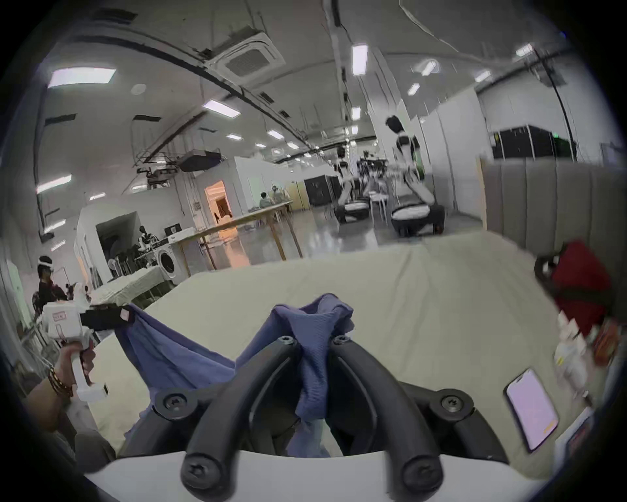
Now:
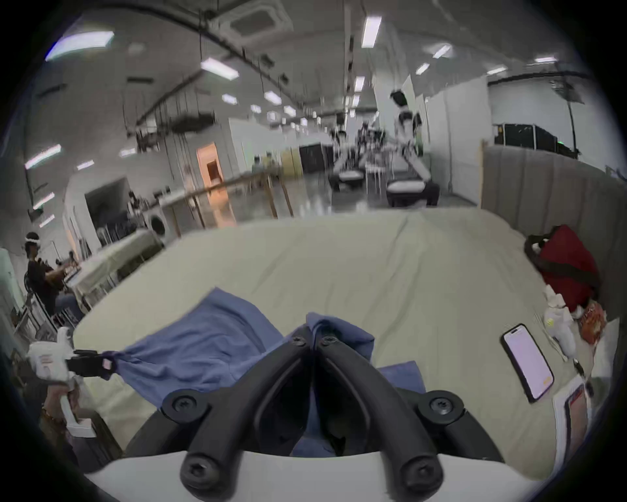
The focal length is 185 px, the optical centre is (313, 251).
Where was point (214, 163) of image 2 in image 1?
[222, 199]
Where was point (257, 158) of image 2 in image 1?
[263, 193]
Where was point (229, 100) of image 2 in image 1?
[234, 137]
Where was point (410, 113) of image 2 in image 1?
[407, 138]
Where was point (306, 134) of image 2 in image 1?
[310, 166]
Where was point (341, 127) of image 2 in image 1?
[342, 159]
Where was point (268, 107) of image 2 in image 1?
[271, 143]
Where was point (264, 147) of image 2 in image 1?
[270, 183]
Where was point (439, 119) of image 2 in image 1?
[436, 138]
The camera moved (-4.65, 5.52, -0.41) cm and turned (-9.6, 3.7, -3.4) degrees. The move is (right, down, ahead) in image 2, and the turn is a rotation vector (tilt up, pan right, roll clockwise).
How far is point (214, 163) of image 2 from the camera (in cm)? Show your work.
In image 1: (222, 199)
Lens distortion: too large to triangulate
Depth by eye ≈ 632.9 cm
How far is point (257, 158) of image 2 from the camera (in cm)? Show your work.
In image 1: (263, 193)
Lens distortion: too large to triangulate
Depth by eye ≈ 614.3 cm
